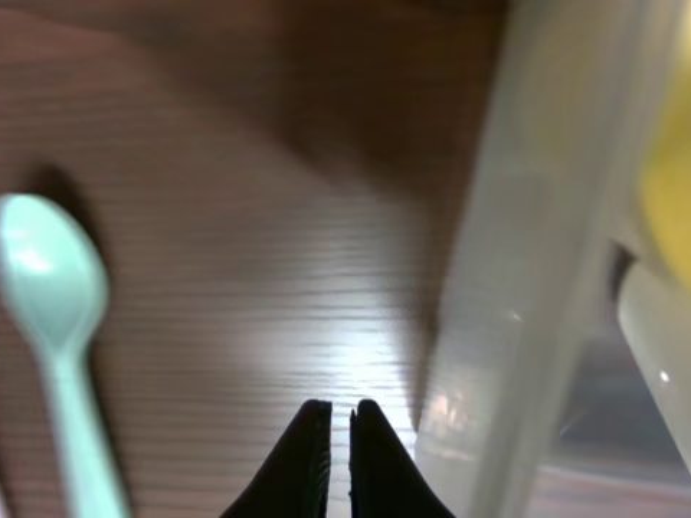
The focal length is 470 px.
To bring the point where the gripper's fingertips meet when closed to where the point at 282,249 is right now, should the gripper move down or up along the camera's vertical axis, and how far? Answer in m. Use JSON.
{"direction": "up", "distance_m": 0.037}

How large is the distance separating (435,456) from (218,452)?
84 millimetres

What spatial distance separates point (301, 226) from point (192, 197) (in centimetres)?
3.6

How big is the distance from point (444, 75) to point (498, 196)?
0.040m

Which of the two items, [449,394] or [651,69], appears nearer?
[651,69]

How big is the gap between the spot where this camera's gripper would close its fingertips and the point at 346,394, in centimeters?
7.6

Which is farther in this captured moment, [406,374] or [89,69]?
[406,374]

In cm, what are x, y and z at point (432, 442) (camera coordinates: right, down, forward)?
(3.2, 6.9, 17.5)

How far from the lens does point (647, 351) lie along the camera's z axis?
0.521 ft

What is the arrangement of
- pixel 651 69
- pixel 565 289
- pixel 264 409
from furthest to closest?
pixel 264 409, pixel 565 289, pixel 651 69

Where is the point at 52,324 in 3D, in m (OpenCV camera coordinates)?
(-0.100, 0.022, 0.156)

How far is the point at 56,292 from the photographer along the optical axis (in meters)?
0.152

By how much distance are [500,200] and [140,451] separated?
0.540ft

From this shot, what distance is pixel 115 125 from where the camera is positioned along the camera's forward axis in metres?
0.143

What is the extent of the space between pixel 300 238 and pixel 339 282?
0.065 feet

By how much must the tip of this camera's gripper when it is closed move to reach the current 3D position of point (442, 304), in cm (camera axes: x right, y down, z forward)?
(3.6, -1.9, 6.2)

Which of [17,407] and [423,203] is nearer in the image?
[423,203]

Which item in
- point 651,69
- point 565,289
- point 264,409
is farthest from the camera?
point 264,409

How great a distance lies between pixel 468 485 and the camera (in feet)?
0.593

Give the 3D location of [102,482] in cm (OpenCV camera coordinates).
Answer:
(-9.4, 8.7, 17.7)

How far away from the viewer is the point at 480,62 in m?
0.133

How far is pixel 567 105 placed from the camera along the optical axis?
0.135 meters

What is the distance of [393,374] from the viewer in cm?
16.6

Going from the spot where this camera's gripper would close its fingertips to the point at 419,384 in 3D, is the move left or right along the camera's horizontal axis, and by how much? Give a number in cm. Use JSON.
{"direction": "right", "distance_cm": 3.0}

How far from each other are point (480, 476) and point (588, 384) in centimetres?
5.4

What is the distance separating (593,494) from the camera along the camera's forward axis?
0.588 ft

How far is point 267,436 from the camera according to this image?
0.178 meters
